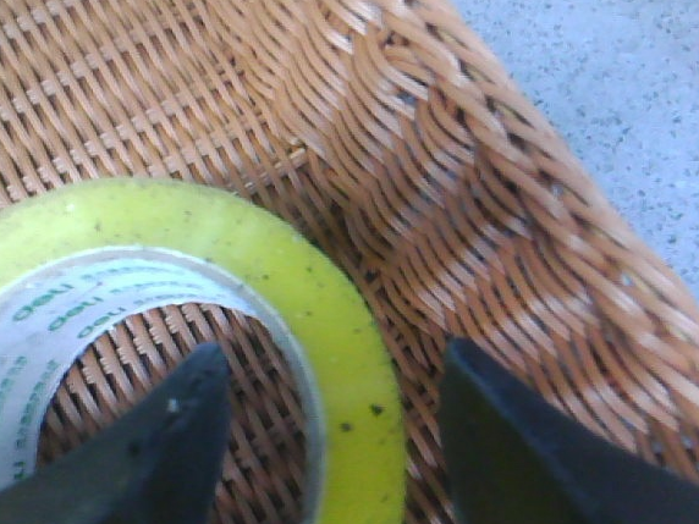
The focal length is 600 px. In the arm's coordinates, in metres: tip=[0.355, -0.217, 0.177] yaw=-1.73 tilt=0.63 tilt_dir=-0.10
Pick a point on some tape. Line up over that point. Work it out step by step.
Tape: pixel (97, 253)
Going straight down, the gripper lands at: (327, 413)
Error right in the image: about -0.045 m
Error up in the image: about 0.028 m
Image right, in the arm's axes = (cos(yaw), sin(yaw)) = (cos(-1.73), sin(-1.73)) = (-0.159, -0.987)
Image up, in the arm's axes = (-sin(yaw), cos(yaw)) = (0.987, -0.159)
Move = error right * image right + error up * image up = -0.045 * (-0.159, -0.987) + 0.028 * (0.987, -0.159) = (0.035, 0.040) m
Goal = tip + move = (0.355, -0.217) + (0.035, 0.040) = (0.390, -0.177) m
Distance to move = sqrt(0.035^2 + 0.040^2) = 0.053 m
Lined up before the move (within 0.02 m)? 0.053 >= 0.02, so no
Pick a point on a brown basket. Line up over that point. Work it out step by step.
Brown basket: pixel (337, 98)
Going straight down, the gripper lands at: (327, 413)
Error right in the image: about 0.000 m
Error up in the image: about 0.080 m
Image right, in the arm's axes = (cos(yaw), sin(yaw)) = (cos(-1.73), sin(-1.73)) = (-0.159, -0.987)
Image up, in the arm's axes = (-sin(yaw), cos(yaw)) = (0.987, -0.159)
Move = error right * image right + error up * image up = 0.000 * (-0.159, -0.987) + 0.080 * (0.987, -0.159) = (0.079, -0.013) m
Goal = tip + move = (0.355, -0.217) + (0.079, -0.013) = (0.434, -0.230) m
Distance to move = sqrt(0.079^2 + (-0.013)^2) = 0.080 m
Lined up before the move (within 0.02 m)? 0.080 >= 0.02, so no
